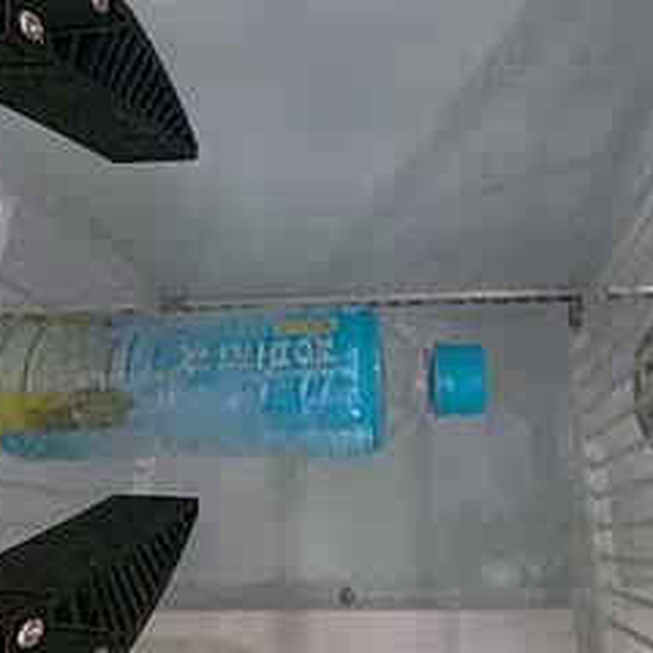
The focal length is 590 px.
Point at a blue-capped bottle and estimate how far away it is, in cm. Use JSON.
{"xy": [292, 384], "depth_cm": 22.2}
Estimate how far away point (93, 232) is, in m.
0.30
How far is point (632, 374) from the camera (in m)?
0.28
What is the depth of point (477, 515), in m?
0.38
